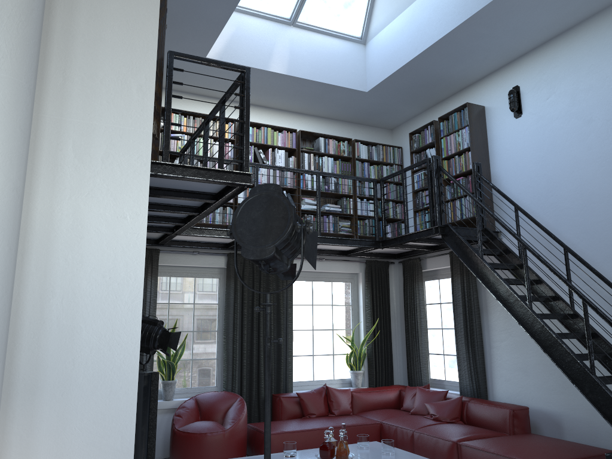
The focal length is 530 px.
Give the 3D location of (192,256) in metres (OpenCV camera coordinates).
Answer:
(-1.44, 0.61, 6.71)

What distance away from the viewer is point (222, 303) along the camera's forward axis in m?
6.87

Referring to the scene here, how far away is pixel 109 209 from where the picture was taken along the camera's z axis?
76.5 inches

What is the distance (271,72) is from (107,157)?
4846 mm

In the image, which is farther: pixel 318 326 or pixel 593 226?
pixel 318 326

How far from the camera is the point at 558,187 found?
5.63 m

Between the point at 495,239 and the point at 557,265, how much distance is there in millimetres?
704

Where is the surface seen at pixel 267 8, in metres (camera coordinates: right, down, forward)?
(-0.48, -2.49, 6.62)

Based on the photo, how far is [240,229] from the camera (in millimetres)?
2429

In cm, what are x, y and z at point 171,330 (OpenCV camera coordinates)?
(-155, 141, 609)

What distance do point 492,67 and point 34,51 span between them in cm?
587

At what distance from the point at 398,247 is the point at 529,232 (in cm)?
168

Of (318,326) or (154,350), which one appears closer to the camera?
(154,350)

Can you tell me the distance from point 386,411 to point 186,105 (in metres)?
4.73

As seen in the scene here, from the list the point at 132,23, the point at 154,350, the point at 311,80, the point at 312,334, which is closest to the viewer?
the point at 132,23

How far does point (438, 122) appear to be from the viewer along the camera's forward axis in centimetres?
705

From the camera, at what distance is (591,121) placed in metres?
5.34

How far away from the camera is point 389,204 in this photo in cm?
792

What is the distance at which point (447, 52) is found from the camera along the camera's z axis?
20.1 ft

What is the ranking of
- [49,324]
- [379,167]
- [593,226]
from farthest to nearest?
[379,167] > [593,226] > [49,324]

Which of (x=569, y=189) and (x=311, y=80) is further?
(x=311, y=80)

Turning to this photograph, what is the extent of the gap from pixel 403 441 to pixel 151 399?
398cm

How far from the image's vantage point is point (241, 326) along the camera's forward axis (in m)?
6.73
